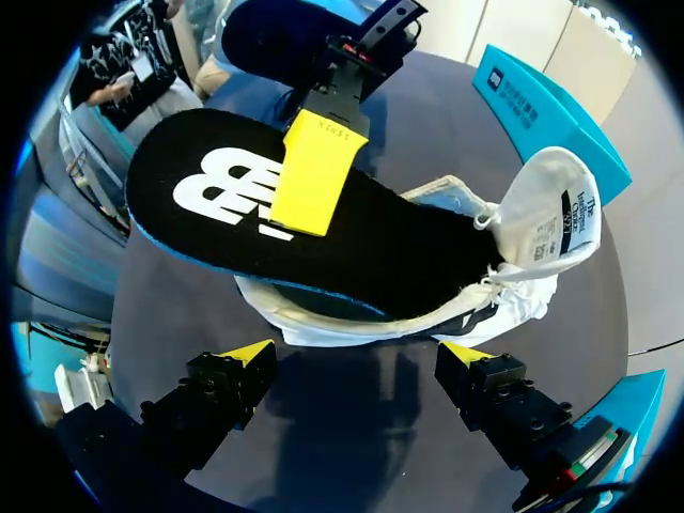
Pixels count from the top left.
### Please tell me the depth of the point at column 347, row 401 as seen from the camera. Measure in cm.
17.0

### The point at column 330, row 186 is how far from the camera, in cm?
7.1

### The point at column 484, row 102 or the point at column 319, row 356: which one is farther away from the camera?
point at column 484, row 102

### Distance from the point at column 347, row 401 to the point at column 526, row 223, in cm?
19.2

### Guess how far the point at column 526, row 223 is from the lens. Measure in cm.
10.5

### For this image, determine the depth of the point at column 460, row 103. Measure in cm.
34.0

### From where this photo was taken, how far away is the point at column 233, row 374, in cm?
6.0

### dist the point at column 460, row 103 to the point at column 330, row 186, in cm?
46.0

